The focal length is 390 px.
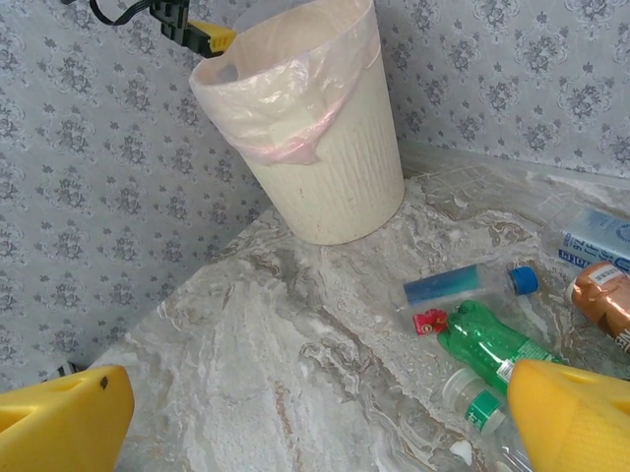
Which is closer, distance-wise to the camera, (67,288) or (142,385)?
(142,385)

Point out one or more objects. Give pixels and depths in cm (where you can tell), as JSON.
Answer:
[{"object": "green-labelled clear bottle", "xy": [483, 403]}, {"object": "green bottle", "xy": [493, 345], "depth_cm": 36.4}, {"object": "copper-coloured bottle", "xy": [600, 295], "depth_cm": 36.5}, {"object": "blue-capped clear bottle", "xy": [463, 283]}]

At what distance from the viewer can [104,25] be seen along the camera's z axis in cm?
55.3

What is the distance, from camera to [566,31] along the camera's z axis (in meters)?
0.473

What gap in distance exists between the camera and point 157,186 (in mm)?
676

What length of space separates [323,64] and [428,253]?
0.294m

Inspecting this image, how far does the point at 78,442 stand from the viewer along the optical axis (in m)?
0.075

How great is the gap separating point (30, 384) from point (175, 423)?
0.327 m

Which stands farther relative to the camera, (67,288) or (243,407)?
(67,288)

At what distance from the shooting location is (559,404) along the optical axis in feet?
0.247

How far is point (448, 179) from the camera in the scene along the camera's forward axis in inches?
25.55

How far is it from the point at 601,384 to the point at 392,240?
1.719 feet

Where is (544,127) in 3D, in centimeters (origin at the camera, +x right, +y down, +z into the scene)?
(34.4, -16.5, 57.4)

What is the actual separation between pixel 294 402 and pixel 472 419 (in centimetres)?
20.6

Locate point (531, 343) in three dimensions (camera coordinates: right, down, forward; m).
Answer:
(0.202, 0.101, 0.358)

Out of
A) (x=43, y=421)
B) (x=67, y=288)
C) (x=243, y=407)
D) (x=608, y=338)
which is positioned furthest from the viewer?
(x=67, y=288)

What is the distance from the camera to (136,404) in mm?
544

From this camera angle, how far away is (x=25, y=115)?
52.5 centimetres
